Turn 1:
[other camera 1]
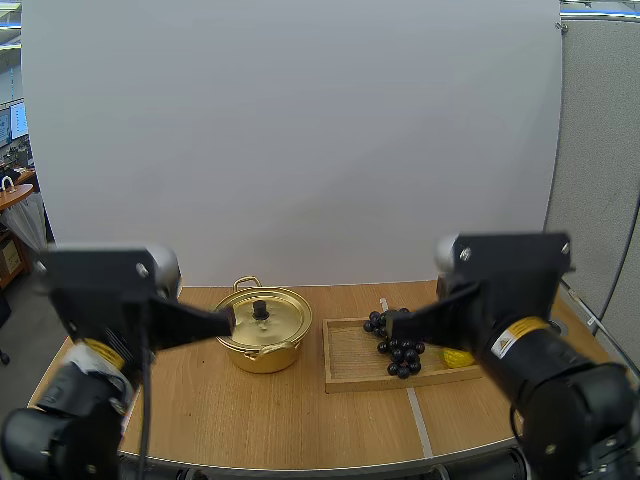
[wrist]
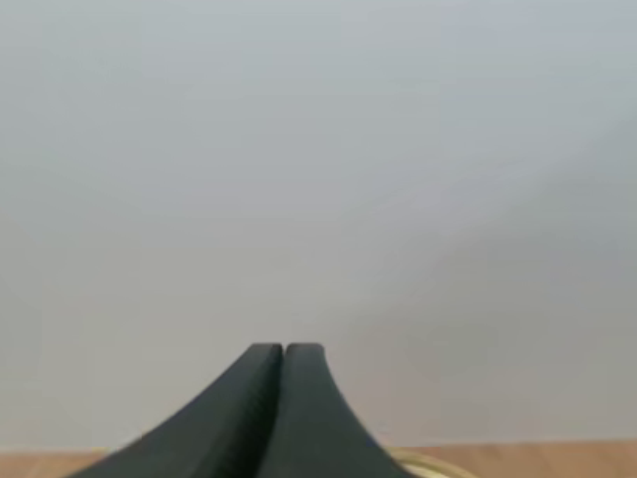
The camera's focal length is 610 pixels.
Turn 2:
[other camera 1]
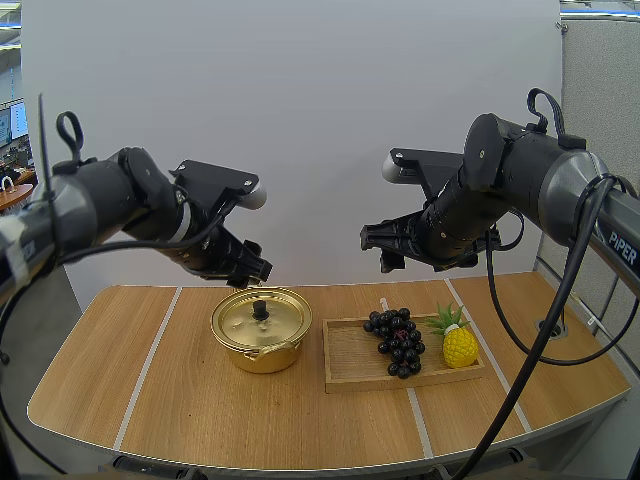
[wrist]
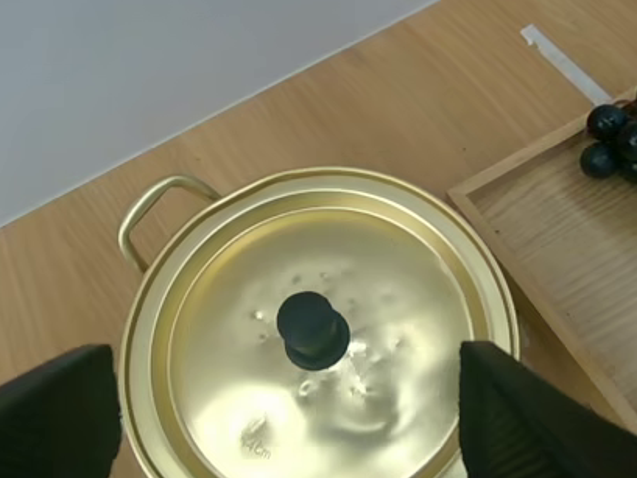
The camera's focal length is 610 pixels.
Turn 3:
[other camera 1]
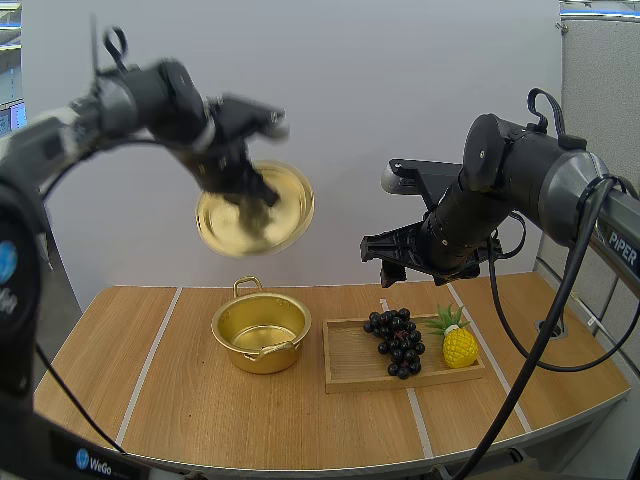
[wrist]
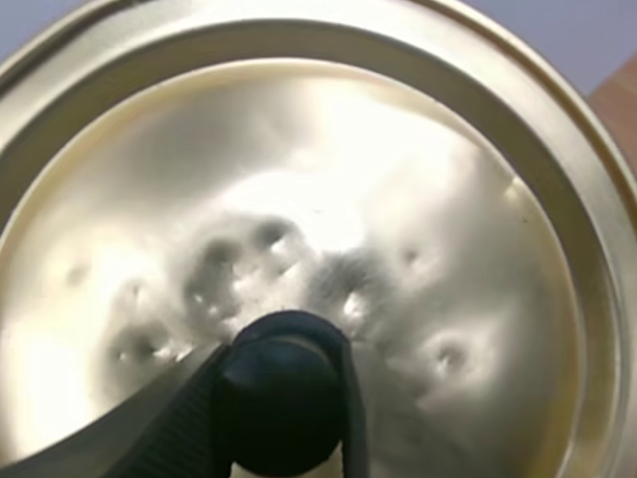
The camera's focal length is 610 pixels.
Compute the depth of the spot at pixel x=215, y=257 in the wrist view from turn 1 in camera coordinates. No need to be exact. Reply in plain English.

The camera is 514 mm from the spot at pixel x=215, y=257 in the wrist view from turn 1.

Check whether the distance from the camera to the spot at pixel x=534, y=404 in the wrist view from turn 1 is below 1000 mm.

Yes.

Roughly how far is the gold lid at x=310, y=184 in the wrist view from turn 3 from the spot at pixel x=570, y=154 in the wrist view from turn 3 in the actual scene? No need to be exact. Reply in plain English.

Estimated: 61 mm.

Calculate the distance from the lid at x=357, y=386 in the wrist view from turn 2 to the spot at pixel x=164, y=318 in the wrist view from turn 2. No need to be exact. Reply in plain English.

My estimate is 94 mm.

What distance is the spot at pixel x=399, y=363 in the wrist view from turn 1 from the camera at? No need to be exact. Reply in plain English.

Somewhere near 550 mm.

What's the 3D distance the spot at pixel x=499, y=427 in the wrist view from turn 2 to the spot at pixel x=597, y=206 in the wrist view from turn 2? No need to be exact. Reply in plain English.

Just about 278 mm.

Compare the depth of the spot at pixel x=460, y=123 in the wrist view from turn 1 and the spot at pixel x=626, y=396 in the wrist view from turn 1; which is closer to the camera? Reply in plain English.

It looks like the spot at pixel x=460, y=123 in the wrist view from turn 1 is nearer.

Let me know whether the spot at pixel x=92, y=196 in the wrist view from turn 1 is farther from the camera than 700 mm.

No.

